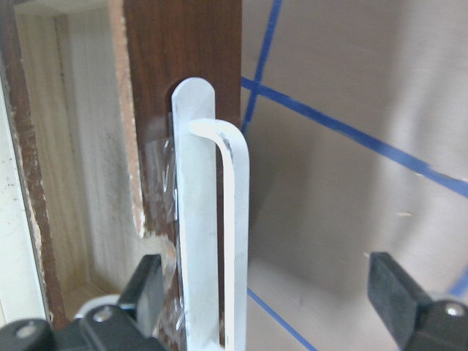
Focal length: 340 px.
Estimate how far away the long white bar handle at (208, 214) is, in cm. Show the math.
True size ≈ 3.7 cm
Edges: (179, 216), (248, 212)
Size in the image = √((248 - 179)² + (216 - 212)²) = 69 px
Distance = focal length × true size / size in the image = 340 × 3.7 / 69 = 18.2 cm
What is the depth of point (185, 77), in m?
0.17
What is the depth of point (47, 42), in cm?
34.1
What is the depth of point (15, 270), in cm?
25.2
